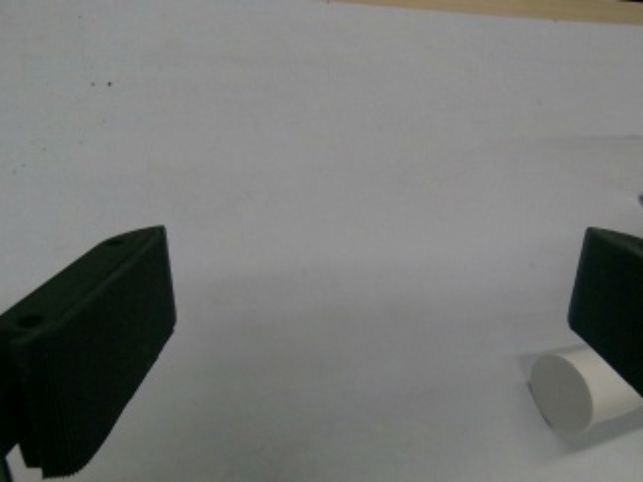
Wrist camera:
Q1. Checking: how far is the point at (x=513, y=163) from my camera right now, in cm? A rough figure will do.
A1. 24 cm

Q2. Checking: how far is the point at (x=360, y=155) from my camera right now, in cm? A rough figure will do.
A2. 23 cm

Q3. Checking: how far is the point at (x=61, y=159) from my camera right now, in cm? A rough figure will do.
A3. 20 cm

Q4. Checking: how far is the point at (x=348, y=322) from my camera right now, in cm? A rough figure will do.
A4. 17 cm

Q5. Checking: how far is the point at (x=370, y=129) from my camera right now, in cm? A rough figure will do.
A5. 24 cm

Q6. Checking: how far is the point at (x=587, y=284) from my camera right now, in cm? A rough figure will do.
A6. 9 cm

